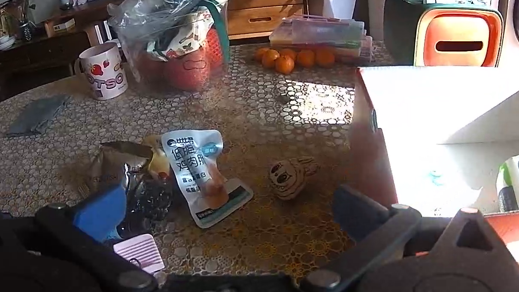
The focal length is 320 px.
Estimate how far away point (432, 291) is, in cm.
4.4
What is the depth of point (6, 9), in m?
1.955
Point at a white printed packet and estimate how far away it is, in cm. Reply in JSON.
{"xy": [211, 196], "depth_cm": 33.4}
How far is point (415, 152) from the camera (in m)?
0.337
